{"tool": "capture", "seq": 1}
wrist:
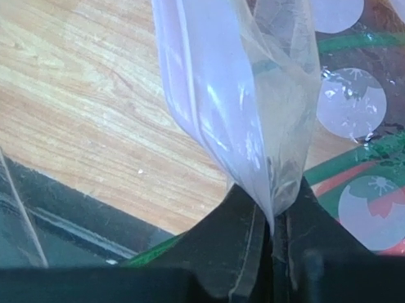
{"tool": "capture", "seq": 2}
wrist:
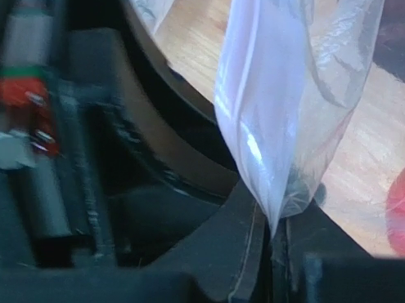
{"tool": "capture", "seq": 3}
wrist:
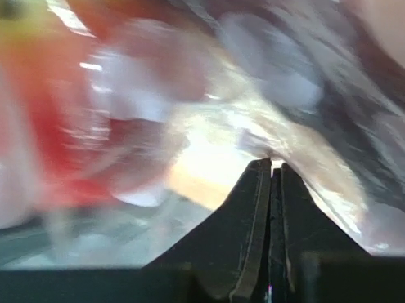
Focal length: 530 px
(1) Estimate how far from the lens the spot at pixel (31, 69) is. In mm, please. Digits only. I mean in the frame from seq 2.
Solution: 110
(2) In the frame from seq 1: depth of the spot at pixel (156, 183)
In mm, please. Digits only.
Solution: 363
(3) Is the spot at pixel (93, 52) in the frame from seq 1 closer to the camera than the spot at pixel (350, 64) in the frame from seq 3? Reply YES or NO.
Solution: NO
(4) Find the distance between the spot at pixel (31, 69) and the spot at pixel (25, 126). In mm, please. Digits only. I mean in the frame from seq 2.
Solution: 12
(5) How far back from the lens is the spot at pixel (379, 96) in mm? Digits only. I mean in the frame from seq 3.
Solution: 129
